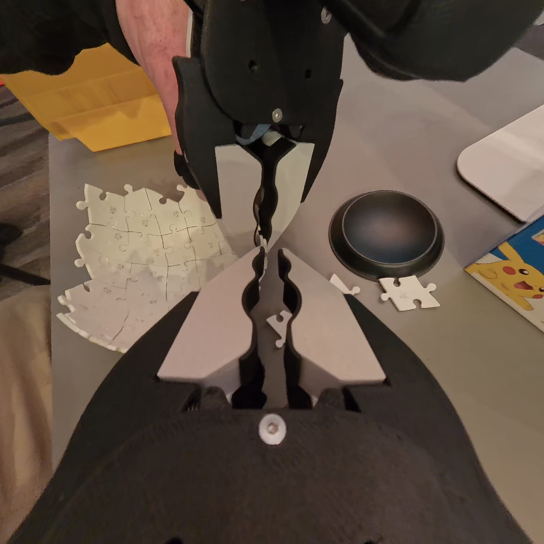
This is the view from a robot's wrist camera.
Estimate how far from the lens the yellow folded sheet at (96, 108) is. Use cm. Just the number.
25.9
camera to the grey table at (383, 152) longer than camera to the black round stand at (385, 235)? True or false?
true
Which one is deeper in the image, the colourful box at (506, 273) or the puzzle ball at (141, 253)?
puzzle ball
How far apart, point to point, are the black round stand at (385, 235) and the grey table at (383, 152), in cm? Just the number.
10.5
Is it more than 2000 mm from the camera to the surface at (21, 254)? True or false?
false
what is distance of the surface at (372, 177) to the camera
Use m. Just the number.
0.222
